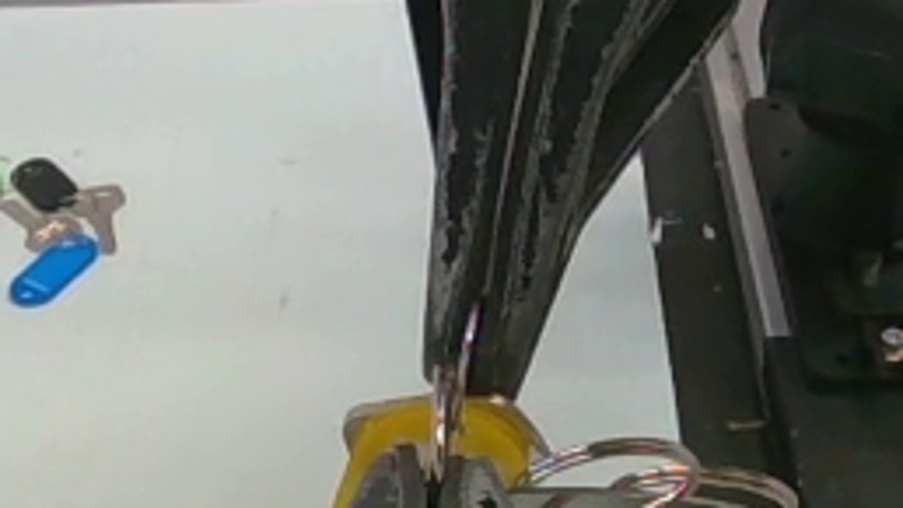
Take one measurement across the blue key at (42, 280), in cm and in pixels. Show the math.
Real span ~ 4.6 cm
Opposite edges: (15, 303), (90, 240)
Span in pixels = sqrt((90 - 15)**2 + (303 - 240)**2) = 98 px
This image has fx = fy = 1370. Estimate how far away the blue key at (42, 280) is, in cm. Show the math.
Depth = focal length * real span / span in pixels = 1370 * 4.6 / 98 = 64.3 cm
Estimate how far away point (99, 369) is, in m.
0.57
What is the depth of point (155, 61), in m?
0.76
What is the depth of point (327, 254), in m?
0.63
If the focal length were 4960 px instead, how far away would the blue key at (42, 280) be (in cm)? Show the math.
Depth = focal length * real span / span in pixels = 4960 * 4.6 / 98 = 232.8 cm
